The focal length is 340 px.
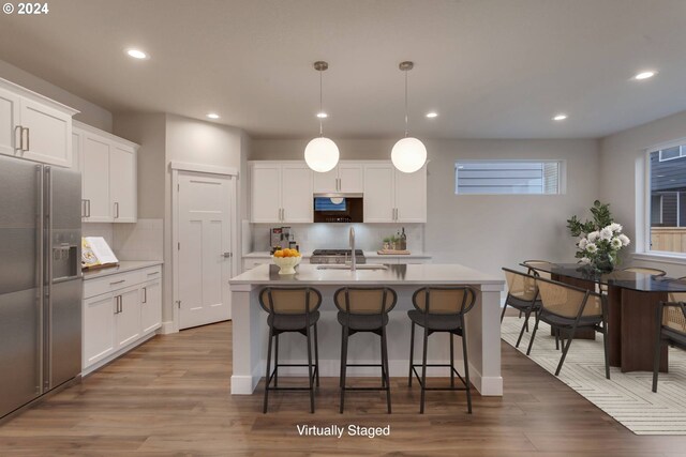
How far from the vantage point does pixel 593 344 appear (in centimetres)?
395

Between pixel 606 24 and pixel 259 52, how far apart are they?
265 cm

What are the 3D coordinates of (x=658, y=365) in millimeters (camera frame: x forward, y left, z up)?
(2920, -2700, -1174)

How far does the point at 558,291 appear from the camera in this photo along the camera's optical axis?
3283 mm

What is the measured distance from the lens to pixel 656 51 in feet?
9.46

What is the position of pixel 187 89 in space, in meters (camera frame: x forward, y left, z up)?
(3.68, 1.68, 1.50)

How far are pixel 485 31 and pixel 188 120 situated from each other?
3.80 m

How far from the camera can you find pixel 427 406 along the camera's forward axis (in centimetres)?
263

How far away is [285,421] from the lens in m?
2.43

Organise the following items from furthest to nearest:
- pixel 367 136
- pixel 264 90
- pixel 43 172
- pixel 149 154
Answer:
pixel 367 136, pixel 149 154, pixel 264 90, pixel 43 172

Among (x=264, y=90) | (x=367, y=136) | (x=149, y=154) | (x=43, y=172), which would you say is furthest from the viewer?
(x=367, y=136)

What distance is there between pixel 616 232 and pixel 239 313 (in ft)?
14.0

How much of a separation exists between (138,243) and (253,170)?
1.95 m

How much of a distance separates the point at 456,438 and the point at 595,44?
3191mm

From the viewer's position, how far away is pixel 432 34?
262 cm

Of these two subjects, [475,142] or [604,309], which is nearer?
[604,309]

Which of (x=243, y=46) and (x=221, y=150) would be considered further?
(x=221, y=150)

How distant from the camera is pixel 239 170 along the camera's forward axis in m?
5.18

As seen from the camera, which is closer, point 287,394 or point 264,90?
point 287,394

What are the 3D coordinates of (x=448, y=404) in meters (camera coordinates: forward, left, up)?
(2.66, -0.82, -1.37)

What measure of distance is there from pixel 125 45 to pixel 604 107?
5247 mm

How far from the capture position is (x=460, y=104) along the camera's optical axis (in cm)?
414

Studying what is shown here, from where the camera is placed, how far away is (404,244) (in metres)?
5.50
